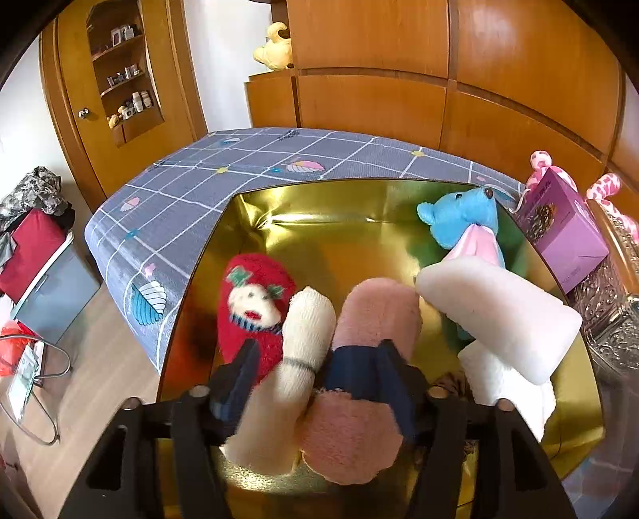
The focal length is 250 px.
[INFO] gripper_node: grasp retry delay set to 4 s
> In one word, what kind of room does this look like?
Bedroom
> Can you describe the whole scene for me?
A gripper is held over a shiny gold tray containing soft items, including a blue toy animal, rolled socks or fabric bundles and white rolls. Behind the tray is a bed with a blue-grey checked cover and a curved wooden headboard. A wooden cabinet with shelves stands at the upper left, and a purple box is on the right.
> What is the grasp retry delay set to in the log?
4 s
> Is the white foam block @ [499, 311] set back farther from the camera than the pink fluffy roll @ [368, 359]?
No
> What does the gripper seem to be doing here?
It seems to be picking up or placing soft items in a gold tray.
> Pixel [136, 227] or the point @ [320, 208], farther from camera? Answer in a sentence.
That would be pixel [136, 227].
